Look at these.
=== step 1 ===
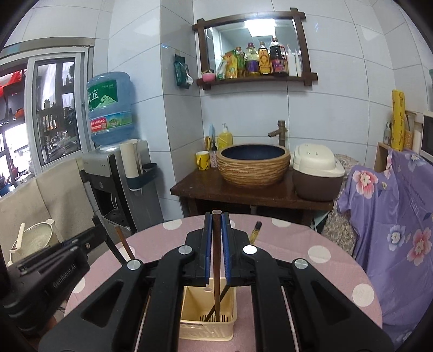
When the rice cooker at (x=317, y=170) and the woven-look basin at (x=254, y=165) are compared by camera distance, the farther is the woven-look basin.
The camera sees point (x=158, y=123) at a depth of 31.6 inches.
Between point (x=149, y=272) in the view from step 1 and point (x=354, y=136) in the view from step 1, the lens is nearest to point (x=149, y=272) in the view from step 1.
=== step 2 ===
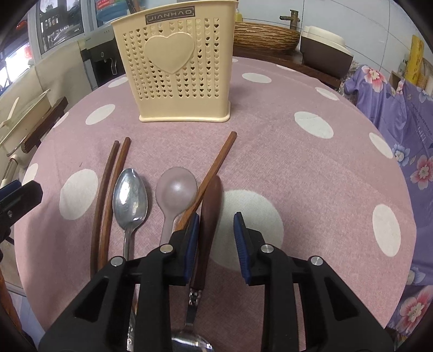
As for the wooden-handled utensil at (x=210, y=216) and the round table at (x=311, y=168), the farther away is the round table.
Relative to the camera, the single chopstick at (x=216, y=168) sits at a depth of 6.3 inches.
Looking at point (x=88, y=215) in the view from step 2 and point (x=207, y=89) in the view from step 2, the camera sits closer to point (x=88, y=215) in the view from step 2.
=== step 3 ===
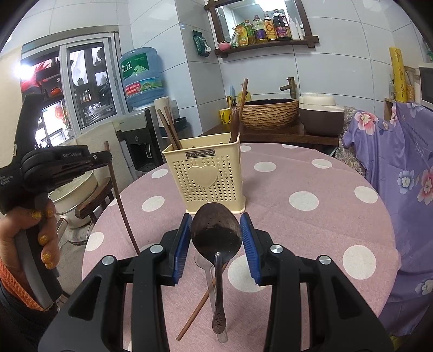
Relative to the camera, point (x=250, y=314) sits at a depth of 6.2 inches.
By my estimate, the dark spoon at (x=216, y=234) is 4.2 inches from the camera.
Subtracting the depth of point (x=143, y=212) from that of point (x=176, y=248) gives -12.6 inches.
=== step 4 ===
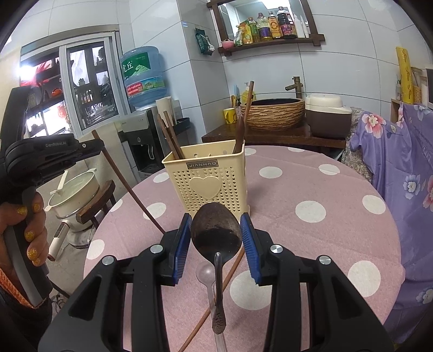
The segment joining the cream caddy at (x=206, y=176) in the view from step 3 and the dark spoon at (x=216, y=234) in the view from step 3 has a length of 8.0 inches.
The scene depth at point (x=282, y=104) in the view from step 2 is 9.8 inches.
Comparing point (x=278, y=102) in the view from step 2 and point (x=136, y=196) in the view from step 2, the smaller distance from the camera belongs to point (x=136, y=196) in the view from step 2.
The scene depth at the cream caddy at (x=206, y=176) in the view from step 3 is 12.1 inches.
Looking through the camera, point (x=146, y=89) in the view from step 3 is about 33.0 inches away.
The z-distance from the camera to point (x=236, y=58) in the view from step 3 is 40.7 inches.
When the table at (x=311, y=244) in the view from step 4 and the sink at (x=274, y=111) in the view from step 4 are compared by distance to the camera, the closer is the table.
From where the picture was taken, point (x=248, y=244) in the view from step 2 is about 3.1 inches away.
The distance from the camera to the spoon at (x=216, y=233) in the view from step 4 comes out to 4.2 inches.
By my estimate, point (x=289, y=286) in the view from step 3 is 2.1 inches from the camera.
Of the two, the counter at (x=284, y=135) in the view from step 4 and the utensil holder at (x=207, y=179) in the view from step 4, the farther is the counter.
